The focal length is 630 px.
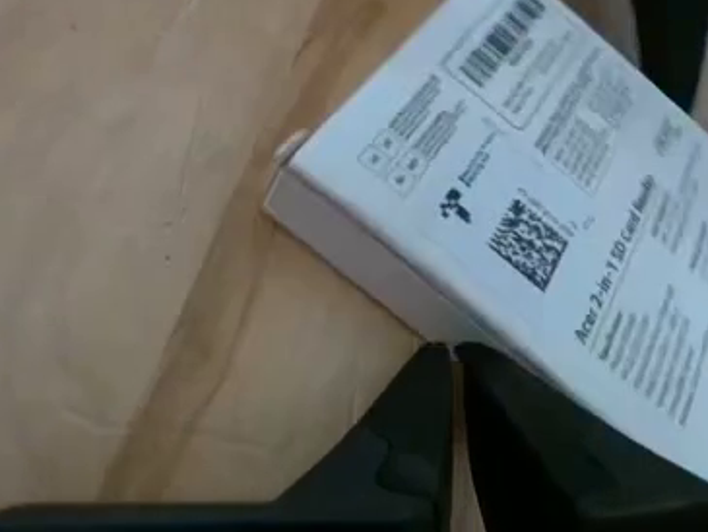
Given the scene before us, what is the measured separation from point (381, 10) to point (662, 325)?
8.6 centimetres

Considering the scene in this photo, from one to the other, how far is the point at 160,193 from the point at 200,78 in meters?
0.024

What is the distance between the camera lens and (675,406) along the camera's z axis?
102 millimetres

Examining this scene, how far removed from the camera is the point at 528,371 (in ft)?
0.302

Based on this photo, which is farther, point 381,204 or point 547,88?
point 547,88

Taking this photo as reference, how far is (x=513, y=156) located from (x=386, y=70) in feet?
0.086

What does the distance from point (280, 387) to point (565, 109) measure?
0.240 ft

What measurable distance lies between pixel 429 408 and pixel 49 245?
0.059 m

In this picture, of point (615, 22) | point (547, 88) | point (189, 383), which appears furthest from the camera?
point (615, 22)

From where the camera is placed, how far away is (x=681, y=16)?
135 millimetres

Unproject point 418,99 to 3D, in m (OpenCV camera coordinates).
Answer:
(0.011, -0.028, 0.104)

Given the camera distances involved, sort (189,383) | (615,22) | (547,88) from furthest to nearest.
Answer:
1. (615,22)
2. (547,88)
3. (189,383)

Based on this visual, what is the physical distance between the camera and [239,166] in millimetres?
108

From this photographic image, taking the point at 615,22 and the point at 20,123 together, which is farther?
the point at 615,22

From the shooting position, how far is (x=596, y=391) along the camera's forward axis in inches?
3.80

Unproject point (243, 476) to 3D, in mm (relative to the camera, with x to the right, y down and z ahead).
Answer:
(-15, 30, 91)

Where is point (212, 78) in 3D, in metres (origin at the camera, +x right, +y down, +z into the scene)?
(-0.025, -0.033, 0.113)

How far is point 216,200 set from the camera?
10.4 cm

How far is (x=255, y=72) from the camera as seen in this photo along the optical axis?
0.383 feet

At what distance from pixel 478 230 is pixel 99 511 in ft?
0.241

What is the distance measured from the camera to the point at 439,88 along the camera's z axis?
0.349 ft

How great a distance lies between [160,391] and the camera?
0.091 metres
